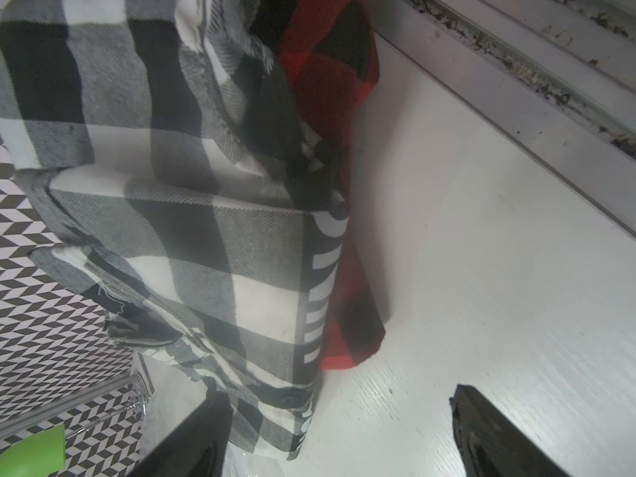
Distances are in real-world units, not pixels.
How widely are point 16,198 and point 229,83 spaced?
1.611ft

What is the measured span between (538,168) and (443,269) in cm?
6.4

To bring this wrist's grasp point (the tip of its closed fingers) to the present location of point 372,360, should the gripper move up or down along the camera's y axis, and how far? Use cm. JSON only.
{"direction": "down", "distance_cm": 3.3}

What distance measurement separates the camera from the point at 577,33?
0.400 ft

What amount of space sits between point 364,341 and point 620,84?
16.9 centimetres

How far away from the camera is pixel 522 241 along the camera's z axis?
0.449 ft

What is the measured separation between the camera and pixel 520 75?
0.134 meters

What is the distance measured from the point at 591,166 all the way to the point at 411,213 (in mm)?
79

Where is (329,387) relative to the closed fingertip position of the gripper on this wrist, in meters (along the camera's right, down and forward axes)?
(0.008, 0.069, 0.138)

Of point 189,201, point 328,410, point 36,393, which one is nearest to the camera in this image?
point 189,201

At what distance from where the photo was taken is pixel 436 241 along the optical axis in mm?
162

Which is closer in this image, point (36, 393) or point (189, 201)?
point (189, 201)

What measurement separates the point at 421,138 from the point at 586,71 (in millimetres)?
69

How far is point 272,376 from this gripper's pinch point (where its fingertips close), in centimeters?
8.0

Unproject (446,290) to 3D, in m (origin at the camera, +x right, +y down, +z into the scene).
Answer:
(0.076, 0.029, 0.162)

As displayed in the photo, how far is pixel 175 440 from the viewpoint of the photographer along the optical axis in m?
0.066

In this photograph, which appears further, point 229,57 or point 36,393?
point 36,393

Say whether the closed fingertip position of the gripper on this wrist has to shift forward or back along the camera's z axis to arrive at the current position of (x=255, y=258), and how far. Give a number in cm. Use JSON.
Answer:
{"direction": "forward", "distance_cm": 2.6}

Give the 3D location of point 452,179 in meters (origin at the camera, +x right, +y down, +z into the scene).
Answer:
(0.075, -0.031, 0.153)

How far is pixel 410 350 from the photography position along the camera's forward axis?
18.0cm

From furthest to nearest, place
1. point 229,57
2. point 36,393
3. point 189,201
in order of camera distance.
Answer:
point 36,393
point 189,201
point 229,57

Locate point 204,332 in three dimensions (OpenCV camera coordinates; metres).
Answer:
(-0.071, 0.055, 0.164)

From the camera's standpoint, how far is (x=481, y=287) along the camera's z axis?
15.0 centimetres

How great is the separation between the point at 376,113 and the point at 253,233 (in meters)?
0.115

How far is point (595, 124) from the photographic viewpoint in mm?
120

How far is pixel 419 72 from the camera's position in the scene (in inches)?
6.23

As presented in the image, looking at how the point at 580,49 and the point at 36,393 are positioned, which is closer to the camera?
the point at 580,49
